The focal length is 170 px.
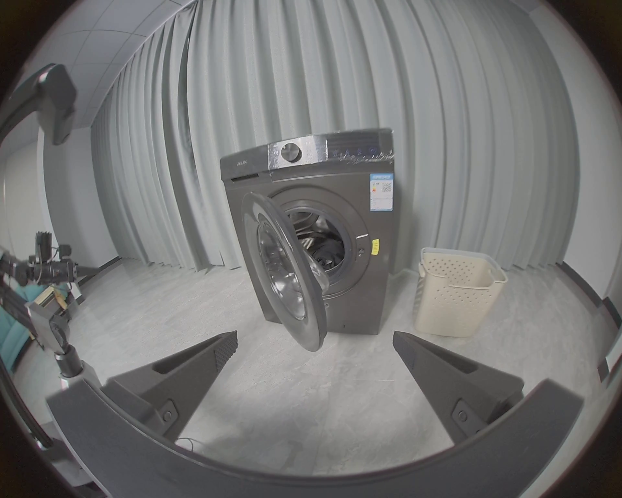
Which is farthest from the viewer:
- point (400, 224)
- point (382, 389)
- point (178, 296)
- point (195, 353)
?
point (178, 296)

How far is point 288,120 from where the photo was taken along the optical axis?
847 millimetres

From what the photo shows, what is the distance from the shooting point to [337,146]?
1.396 feet

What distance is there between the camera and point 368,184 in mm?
453

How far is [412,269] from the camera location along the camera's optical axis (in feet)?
3.730

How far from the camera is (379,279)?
1.899 feet

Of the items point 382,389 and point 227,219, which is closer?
point 382,389

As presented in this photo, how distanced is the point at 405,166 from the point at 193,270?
2.034 meters

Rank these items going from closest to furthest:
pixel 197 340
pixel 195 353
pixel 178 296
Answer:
1. pixel 195 353
2. pixel 197 340
3. pixel 178 296

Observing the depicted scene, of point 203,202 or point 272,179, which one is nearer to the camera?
point 272,179

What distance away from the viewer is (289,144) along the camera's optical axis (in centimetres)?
44.8

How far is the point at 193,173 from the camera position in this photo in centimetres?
111.6

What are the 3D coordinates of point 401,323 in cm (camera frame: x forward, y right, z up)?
(76.5, 47.2, -38.6)

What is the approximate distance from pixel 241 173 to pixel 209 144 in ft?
3.019

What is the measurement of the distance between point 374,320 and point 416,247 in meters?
0.676

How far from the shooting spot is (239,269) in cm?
146.6

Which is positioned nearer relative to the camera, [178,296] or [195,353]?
[195,353]

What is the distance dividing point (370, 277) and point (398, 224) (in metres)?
0.576

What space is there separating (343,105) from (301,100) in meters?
0.252

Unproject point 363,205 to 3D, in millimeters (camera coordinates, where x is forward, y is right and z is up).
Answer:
(483, 158, 129)

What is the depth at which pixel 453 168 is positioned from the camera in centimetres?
76.5

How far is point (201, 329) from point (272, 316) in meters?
0.475

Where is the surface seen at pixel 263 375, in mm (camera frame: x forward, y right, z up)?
(599, -204, -546)
